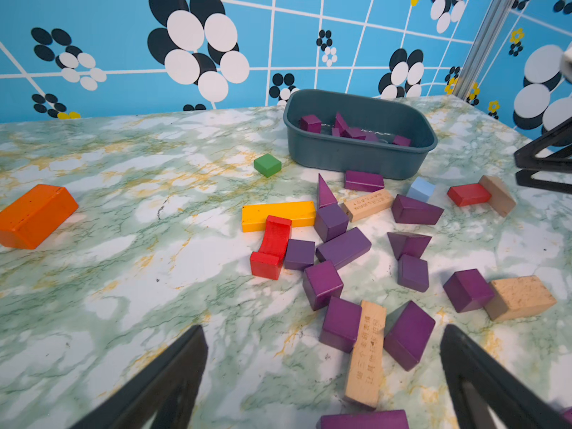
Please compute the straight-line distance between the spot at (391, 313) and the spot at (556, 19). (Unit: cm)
Straight line: 76.9 cm.
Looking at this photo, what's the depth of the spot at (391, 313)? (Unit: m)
0.238 m from the camera.
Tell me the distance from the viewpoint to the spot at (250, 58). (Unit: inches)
18.8 in, roughly.
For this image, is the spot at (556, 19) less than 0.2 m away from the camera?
No.
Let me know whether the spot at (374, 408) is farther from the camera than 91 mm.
Yes.
